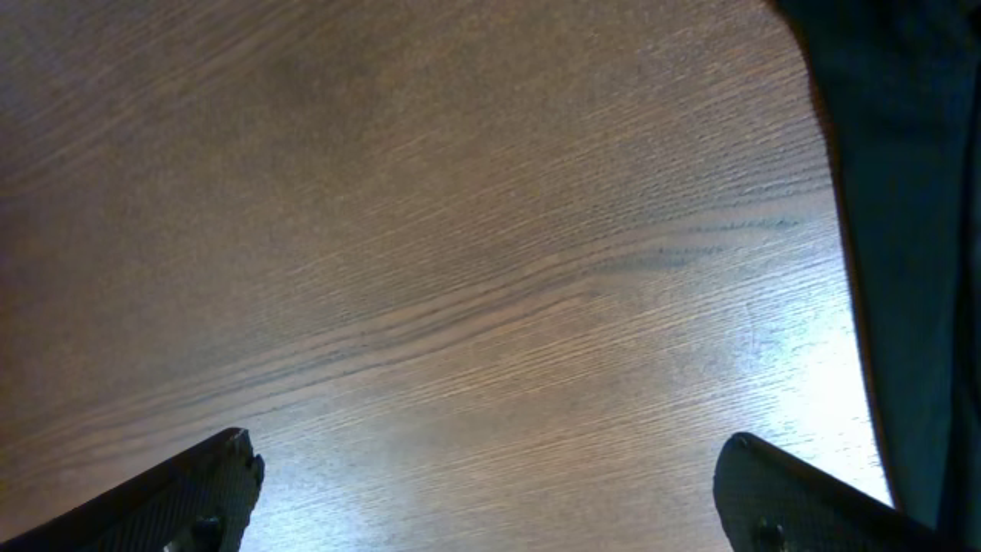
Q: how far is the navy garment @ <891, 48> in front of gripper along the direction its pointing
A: About 5.7 inches
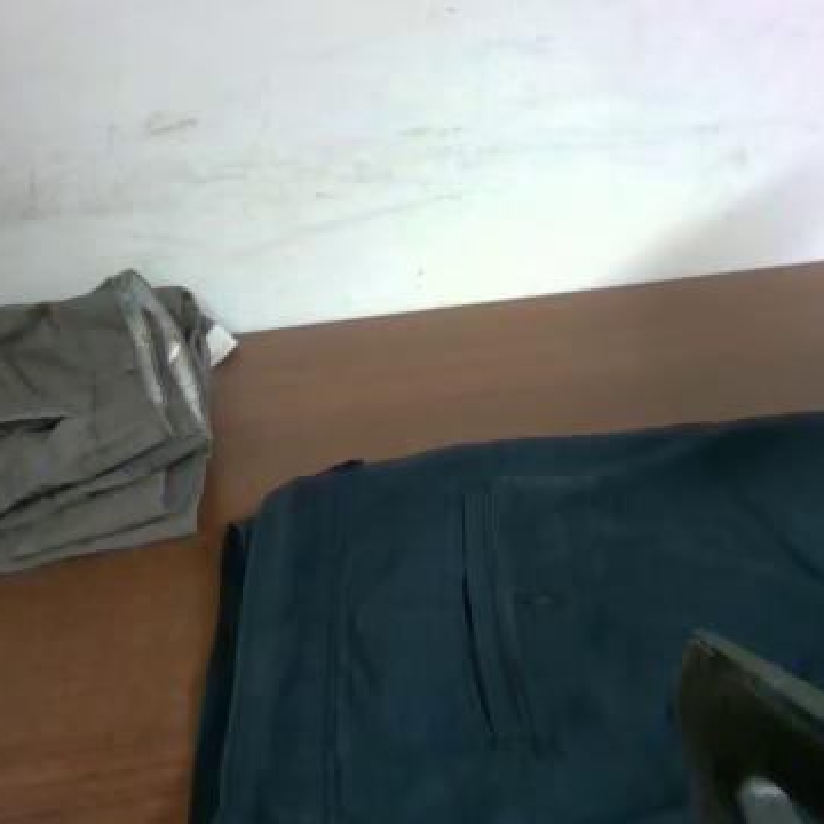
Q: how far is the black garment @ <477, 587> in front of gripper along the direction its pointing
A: About 7.2 inches
